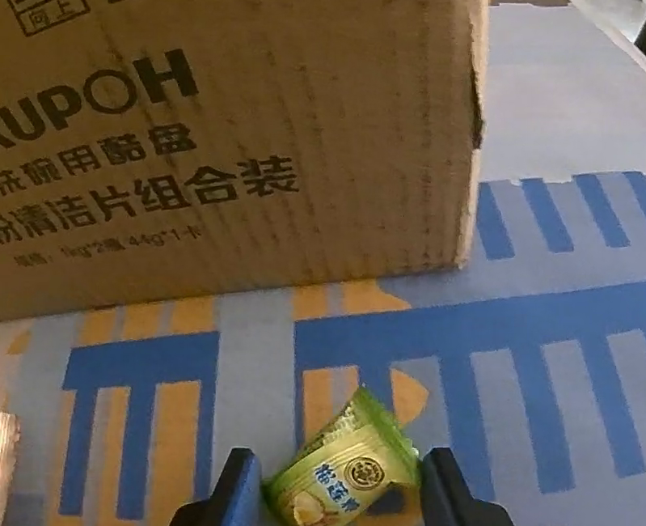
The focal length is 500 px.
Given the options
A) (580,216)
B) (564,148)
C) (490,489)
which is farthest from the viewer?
(564,148)

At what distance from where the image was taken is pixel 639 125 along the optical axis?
0.196m

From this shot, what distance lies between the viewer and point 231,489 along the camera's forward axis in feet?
0.316

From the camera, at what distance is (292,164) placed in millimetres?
120

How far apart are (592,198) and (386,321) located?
0.097 meters

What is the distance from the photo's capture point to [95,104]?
102mm

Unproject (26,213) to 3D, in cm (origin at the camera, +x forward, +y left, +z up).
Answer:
(13.0, 8.8, 1.7)

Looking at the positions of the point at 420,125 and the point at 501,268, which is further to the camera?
the point at 501,268

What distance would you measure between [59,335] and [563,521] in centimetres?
18.3

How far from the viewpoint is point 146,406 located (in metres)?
0.148

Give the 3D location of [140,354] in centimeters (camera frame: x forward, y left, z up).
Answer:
(16.1, 6.3, -3.0)

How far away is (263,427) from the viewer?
13.8 cm

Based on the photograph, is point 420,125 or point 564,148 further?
point 564,148

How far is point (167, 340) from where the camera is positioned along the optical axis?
6.42 inches

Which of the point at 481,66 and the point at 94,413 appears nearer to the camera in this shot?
the point at 481,66

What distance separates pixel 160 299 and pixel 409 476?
10.6 centimetres

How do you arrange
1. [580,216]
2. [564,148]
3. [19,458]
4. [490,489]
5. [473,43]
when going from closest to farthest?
[473,43], [490,489], [19,458], [580,216], [564,148]

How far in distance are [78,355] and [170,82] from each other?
0.114 m

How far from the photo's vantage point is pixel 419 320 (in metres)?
0.152

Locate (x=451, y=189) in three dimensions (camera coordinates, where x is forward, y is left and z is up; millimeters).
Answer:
(127, -33, 20)

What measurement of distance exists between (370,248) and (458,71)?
0.064 metres

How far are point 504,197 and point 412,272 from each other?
0.171 ft

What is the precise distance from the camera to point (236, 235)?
14.2 centimetres
